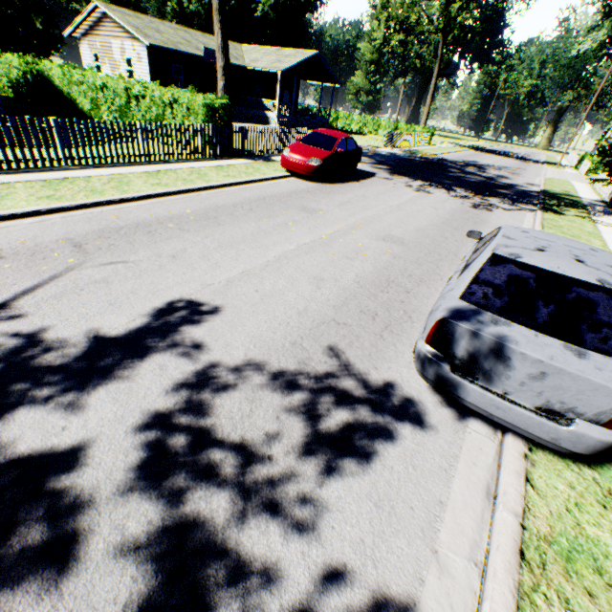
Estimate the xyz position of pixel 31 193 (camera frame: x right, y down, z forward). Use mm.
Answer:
(-6194, -2532, 6895)

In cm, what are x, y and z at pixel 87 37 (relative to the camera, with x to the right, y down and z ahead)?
(-1905, -2338, 2667)

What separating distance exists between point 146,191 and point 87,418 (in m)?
7.02

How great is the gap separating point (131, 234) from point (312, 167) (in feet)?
25.6

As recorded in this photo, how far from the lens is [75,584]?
1919 millimetres

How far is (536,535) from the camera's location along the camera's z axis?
242 centimetres

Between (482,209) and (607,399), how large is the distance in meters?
11.8

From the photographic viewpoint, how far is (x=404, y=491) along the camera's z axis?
2684 mm

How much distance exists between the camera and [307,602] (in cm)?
200

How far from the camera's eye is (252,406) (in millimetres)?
3172

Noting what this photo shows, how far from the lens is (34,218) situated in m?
6.15

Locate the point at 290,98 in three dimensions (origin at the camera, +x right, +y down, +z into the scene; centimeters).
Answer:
(-194, -2551, 3753)

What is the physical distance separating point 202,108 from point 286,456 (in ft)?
45.4

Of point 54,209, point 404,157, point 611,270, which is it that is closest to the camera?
point 611,270

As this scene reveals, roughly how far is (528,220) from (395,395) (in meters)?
12.1

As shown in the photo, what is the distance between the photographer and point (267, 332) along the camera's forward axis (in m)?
4.18

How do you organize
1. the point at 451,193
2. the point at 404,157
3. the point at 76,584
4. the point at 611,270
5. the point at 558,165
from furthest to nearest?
the point at 558,165
the point at 404,157
the point at 451,193
the point at 611,270
the point at 76,584

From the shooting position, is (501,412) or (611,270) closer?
(501,412)

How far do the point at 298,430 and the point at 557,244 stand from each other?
3831mm

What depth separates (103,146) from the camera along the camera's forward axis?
9781mm

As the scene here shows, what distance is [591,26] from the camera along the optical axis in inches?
2675

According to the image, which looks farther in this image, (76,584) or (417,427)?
(417,427)
